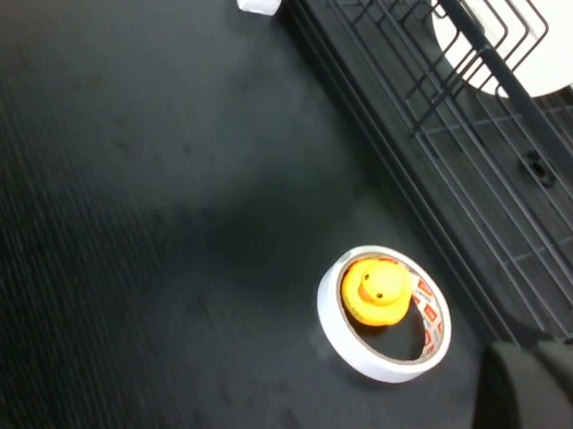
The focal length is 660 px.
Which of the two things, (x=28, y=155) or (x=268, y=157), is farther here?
(x=268, y=157)

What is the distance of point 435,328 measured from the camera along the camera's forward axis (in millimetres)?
465

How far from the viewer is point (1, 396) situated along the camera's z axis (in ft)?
1.093

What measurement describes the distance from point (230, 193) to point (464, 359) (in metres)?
0.206

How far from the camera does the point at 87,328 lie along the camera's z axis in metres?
0.371

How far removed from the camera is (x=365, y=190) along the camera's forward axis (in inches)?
20.66

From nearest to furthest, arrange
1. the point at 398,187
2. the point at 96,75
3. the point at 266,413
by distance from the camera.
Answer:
1. the point at 266,413
2. the point at 96,75
3. the point at 398,187

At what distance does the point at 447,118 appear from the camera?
602 mm

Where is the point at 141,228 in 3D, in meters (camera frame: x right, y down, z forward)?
(-0.093, 0.009, 0.420)

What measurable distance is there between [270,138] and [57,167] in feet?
0.541

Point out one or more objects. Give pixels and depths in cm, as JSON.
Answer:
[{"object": "tape roll", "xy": [351, 348], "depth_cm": 43.0}, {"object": "table", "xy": [117, 212], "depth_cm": 41.8}, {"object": "yellow duck", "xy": [377, 290], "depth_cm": 43.6}]

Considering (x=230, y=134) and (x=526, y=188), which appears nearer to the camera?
(x=230, y=134)

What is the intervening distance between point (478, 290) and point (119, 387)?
0.930 feet

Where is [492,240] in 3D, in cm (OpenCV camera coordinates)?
(16.6, 2.1, 54.2)

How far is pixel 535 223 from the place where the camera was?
577 mm

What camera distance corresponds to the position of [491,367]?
11.2cm

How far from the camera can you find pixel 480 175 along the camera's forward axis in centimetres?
57.9

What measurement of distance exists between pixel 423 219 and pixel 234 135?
0.166m
